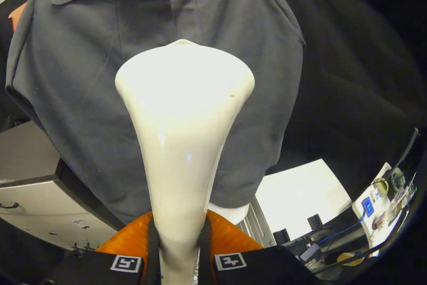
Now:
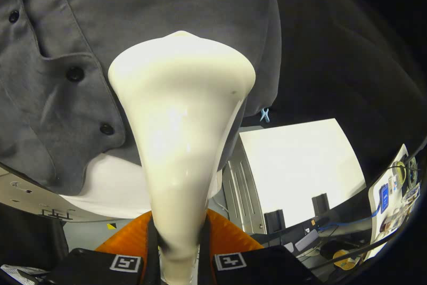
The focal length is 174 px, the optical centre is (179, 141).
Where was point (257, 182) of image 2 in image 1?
[264, 214]
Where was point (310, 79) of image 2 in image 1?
[301, 127]
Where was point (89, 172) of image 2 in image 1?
hidden
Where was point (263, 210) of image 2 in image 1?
[272, 232]
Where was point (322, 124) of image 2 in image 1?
[312, 164]
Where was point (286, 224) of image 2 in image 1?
[291, 238]
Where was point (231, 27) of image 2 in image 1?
[272, 140]
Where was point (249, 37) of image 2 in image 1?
[277, 142]
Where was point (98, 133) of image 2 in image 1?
hidden
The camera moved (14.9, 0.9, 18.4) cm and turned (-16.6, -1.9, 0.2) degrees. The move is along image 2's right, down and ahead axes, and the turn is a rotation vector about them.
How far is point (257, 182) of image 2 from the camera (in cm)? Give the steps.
In image 1: (264, 214)
Lens distortion: too large to triangulate
Depth by eye ≈ 48.7 cm
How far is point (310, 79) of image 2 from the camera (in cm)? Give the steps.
In image 1: (301, 127)
Lens distortion: too large to triangulate
Depth by eye ≈ 70.5 cm
